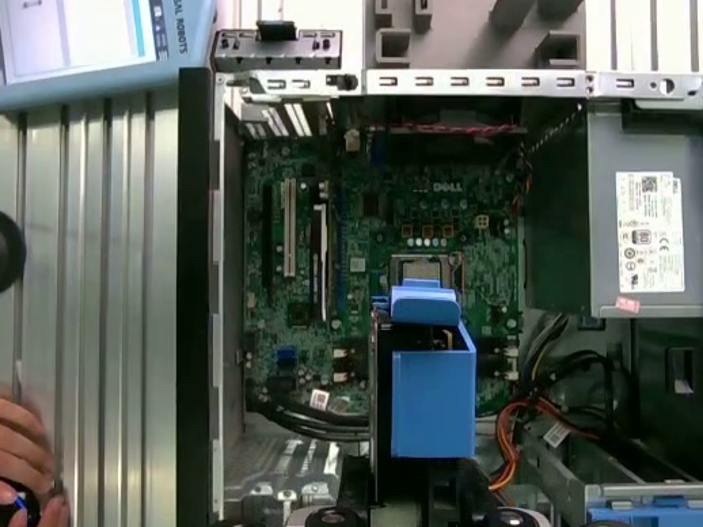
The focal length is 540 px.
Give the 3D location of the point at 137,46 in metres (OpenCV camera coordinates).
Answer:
(-0.187, -0.190, 0.479)

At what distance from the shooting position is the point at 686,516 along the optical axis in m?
0.314

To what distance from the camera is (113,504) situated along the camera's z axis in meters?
0.498

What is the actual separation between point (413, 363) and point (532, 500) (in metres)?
0.354

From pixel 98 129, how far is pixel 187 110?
0.226 meters

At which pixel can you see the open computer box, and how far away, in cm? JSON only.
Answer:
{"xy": [197, 344], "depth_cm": 32.5}

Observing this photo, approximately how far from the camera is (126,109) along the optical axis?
1.671 ft

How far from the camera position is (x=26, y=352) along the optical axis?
0.506m

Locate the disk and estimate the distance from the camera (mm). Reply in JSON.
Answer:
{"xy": [433, 390], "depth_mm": 121}

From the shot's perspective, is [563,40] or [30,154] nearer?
[563,40]

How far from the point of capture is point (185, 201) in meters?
0.329

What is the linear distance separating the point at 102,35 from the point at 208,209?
26.3cm

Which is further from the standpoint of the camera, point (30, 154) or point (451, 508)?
point (30, 154)

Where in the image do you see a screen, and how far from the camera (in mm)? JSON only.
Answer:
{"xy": [69, 10], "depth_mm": 487}

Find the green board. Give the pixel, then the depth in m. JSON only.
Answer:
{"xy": [394, 247], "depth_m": 0.478}

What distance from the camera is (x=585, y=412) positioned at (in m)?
0.463

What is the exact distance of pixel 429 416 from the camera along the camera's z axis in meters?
0.121

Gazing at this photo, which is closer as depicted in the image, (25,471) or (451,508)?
(451,508)

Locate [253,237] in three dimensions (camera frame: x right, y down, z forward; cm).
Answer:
(-8.7, -2.3, 48.3)

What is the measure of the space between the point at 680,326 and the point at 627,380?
0.307 ft

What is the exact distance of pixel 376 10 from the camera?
47.6 centimetres
